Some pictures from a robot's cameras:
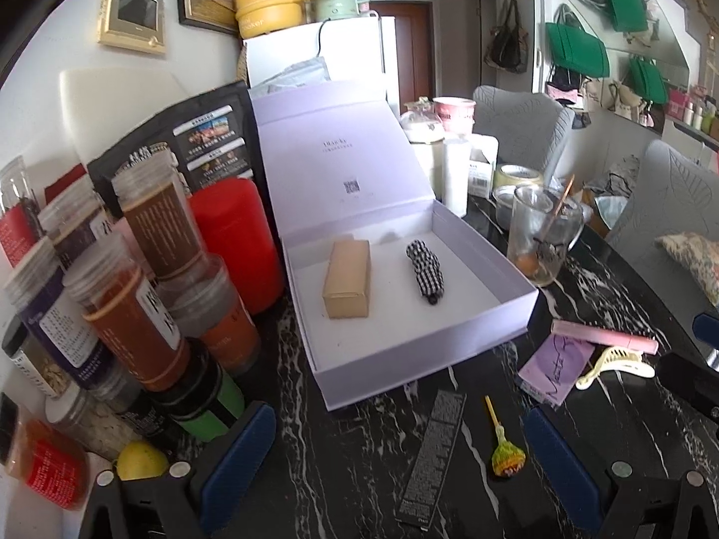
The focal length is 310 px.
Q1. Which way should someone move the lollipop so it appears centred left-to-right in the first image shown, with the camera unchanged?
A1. left

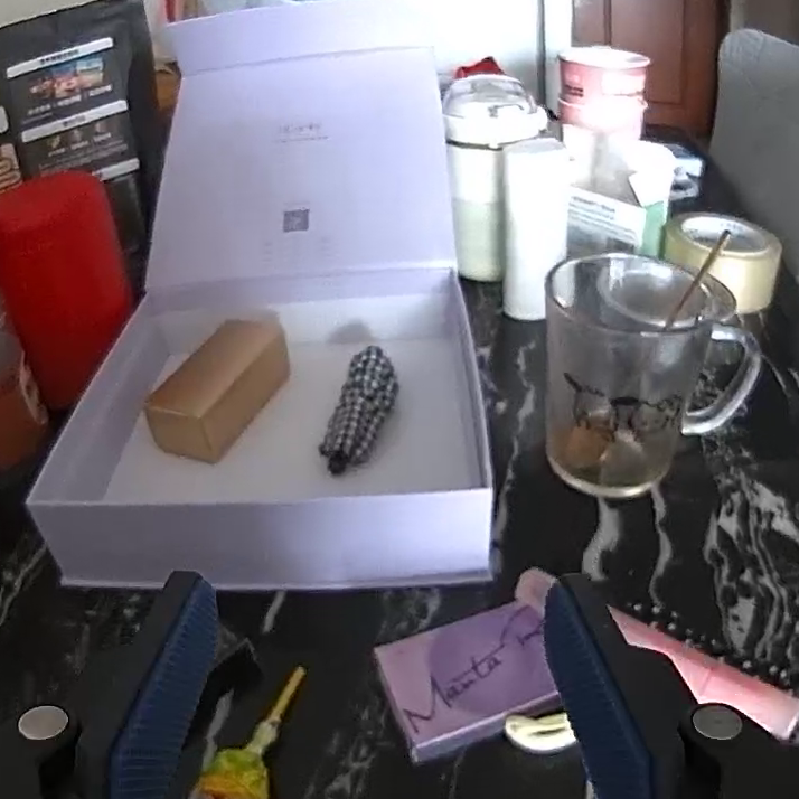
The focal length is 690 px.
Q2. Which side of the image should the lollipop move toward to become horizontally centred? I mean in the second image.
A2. right

